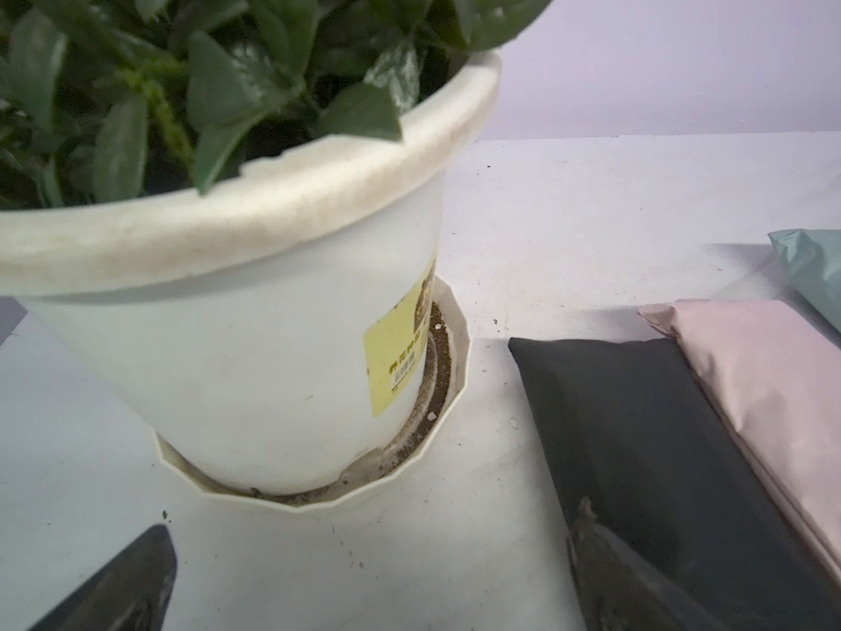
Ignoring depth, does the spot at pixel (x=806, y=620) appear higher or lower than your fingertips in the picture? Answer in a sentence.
The spot at pixel (x=806, y=620) is lower in the picture.
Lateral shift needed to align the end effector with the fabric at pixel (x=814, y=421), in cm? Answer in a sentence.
With respect to the gripper tips, the lateral displacement of the fabric at pixel (x=814, y=421) is 15.5 centimetres to the right.
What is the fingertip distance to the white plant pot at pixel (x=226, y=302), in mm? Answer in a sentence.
Measured from the fingertips, the white plant pot at pixel (x=226, y=302) is 64 millimetres away.
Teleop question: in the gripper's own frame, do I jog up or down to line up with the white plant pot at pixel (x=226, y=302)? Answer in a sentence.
In gripper coordinates, the vertical direction toward the white plant pot at pixel (x=226, y=302) is up.
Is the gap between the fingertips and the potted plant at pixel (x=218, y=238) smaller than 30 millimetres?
No.
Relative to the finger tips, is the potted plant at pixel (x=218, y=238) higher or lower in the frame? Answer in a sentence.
In the frame, the potted plant at pixel (x=218, y=238) appears higher than the finger tips.
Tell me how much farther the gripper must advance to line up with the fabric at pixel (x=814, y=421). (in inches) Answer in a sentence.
Measured along the approach axis, the fingertips are short of the fabric at pixel (x=814, y=421) by 2.0 inches.
